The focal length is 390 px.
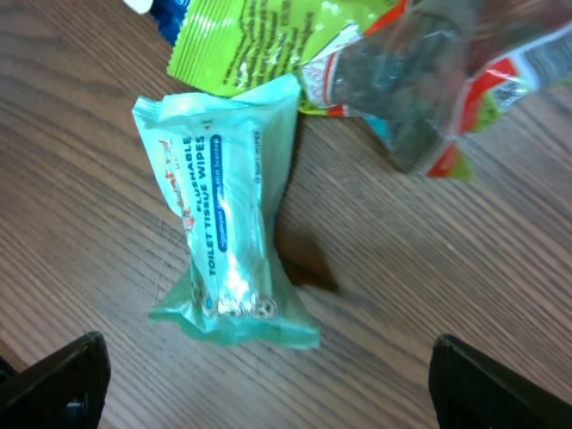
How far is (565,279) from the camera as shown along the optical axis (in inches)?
7.33

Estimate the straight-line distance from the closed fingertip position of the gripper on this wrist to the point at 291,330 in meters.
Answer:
0.082

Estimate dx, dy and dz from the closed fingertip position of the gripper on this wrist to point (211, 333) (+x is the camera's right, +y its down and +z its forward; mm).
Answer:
(-30, 20, 82)

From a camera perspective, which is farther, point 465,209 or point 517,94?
point 465,209

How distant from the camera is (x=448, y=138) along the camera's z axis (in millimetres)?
132

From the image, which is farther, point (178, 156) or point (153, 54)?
point (153, 54)

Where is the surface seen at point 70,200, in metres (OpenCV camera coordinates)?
(-0.131, -0.008, 0.228)

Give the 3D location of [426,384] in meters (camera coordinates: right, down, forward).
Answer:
(0.074, 0.090, 0.207)

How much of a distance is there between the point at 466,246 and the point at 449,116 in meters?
0.081

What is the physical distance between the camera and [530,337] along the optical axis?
19.4 cm

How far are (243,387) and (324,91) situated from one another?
0.173 metres

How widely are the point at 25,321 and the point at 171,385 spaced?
0.362 ft

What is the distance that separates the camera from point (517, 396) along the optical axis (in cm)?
6.5

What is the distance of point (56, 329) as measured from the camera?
0.809 feet

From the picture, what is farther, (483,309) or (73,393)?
(483,309)

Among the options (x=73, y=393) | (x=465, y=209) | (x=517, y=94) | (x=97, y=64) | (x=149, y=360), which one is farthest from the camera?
(x=149, y=360)

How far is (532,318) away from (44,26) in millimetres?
303

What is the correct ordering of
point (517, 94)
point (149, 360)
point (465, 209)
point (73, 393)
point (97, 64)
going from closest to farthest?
point (73, 393) < point (517, 94) < point (465, 209) < point (97, 64) < point (149, 360)

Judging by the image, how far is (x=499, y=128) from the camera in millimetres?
180

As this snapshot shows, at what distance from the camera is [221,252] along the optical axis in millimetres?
162

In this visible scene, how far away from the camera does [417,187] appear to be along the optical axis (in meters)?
0.191

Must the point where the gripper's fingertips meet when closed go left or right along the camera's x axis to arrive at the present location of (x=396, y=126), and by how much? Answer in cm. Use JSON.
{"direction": "right", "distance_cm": 4.6}

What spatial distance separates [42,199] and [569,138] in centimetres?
28.4

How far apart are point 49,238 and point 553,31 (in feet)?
0.912

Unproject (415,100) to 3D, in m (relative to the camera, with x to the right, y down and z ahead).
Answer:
(0.046, -0.041, 0.141)

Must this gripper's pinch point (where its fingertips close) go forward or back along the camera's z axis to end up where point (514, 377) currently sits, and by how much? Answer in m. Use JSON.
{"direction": "back", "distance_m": 0.023}

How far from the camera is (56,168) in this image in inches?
8.90
